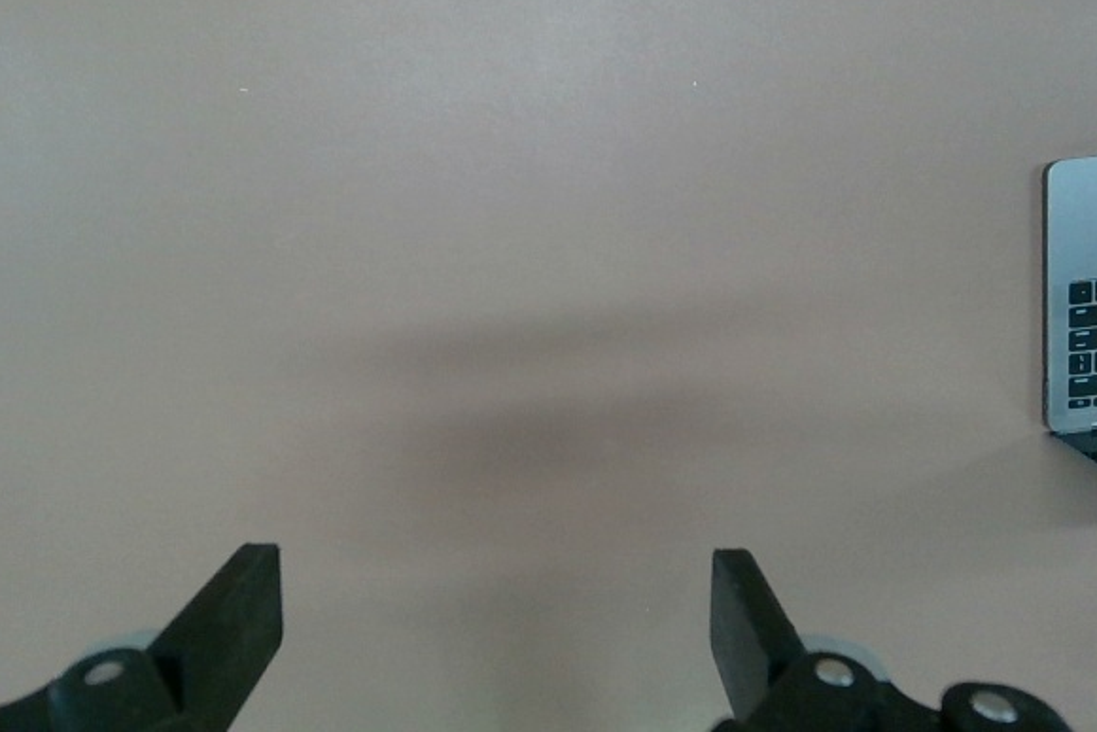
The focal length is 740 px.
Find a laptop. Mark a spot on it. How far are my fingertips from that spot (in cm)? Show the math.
Where the fingertips would meet: pixel (498, 563), depth ≈ 16.4 cm
Laptop: pixel (1092, 193), depth ≈ 53.1 cm
Forward = object depth - fingertip depth = 53.1 - 16.4 = 36.7 cm
Right of the fingertips ≈ 41.1 cm
Down from the fingertips ≈ -13.0 cm
Distance = √(forward² + right² + down²) = √(36.7² + 41.1² + (-13.0)²) = 56.6 cm
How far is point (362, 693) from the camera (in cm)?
61.5
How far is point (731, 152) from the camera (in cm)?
53.4
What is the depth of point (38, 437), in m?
0.581
